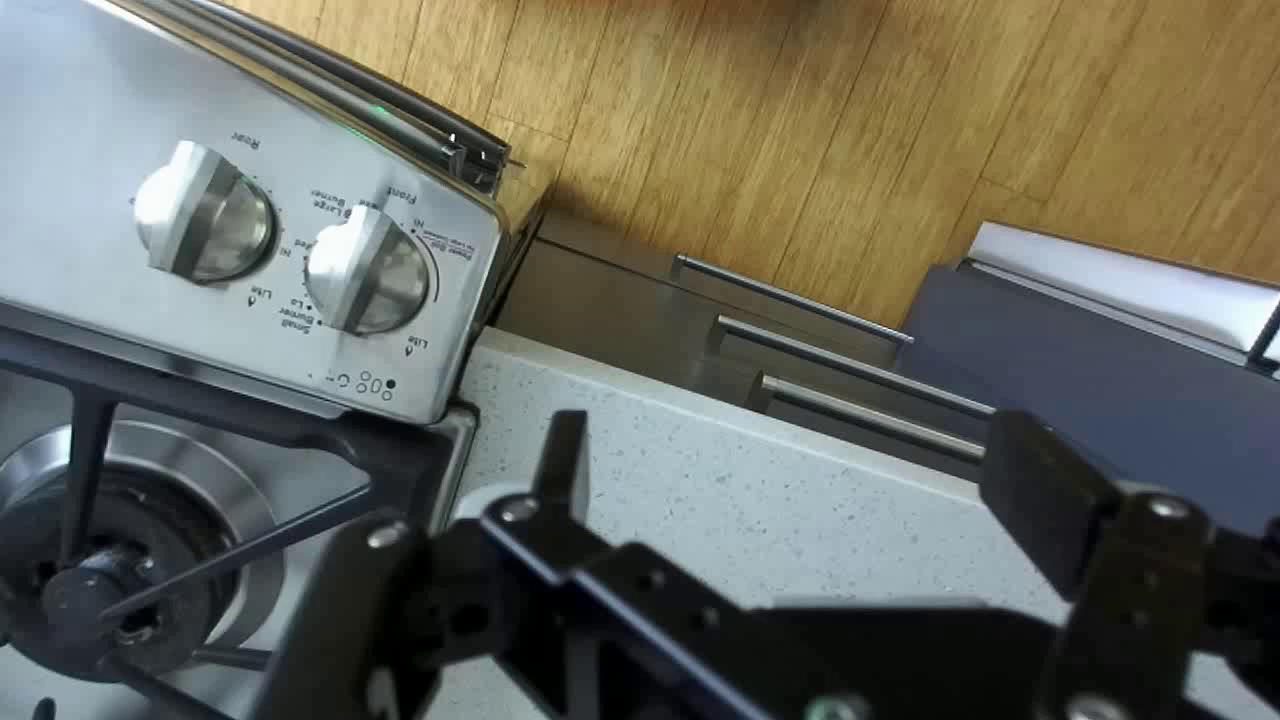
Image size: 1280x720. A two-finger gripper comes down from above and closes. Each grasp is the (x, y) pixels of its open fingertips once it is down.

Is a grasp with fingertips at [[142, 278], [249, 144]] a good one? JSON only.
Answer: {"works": true}

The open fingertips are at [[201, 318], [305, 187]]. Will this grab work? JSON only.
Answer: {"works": false, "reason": "slips"}

